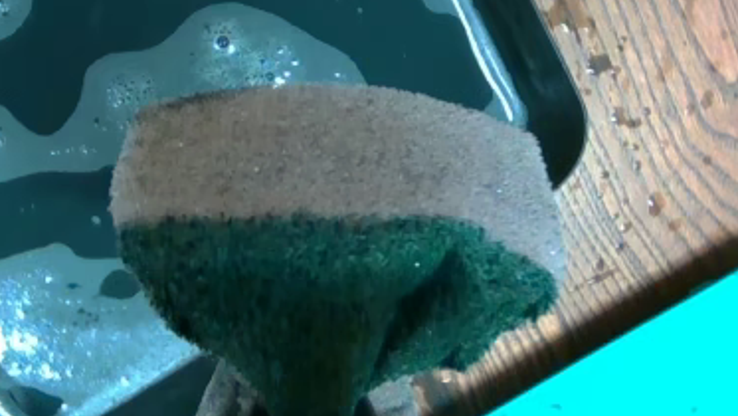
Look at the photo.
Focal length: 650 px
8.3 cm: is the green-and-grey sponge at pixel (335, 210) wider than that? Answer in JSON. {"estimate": false}
